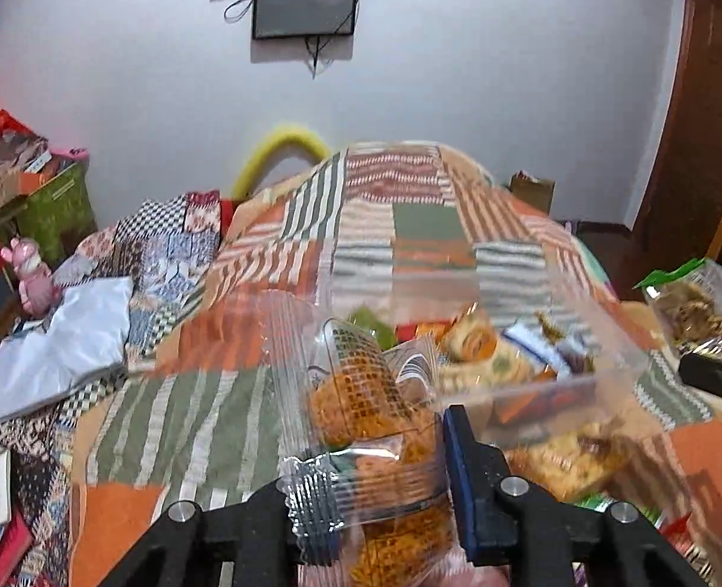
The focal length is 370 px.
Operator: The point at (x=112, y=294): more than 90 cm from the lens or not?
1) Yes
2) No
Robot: 2) No
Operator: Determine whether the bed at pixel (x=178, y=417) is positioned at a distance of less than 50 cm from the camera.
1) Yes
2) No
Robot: 1) Yes
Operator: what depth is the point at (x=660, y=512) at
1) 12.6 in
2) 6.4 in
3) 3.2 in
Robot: 2) 6.4 in
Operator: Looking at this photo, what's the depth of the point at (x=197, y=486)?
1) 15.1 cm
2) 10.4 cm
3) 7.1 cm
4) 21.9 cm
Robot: 4) 21.9 cm
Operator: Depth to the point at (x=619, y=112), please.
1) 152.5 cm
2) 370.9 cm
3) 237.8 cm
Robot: 1) 152.5 cm
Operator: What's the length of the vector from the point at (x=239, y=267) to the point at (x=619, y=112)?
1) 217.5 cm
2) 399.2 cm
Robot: 1) 217.5 cm
